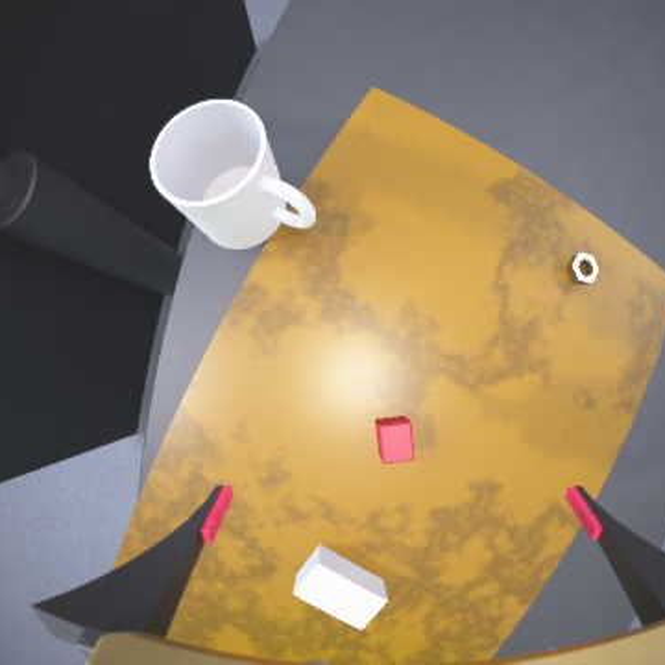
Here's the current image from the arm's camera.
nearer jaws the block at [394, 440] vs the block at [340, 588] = block at [394, 440]
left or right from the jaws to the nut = right
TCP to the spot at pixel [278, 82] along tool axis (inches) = 11.7
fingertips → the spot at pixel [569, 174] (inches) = 14.6
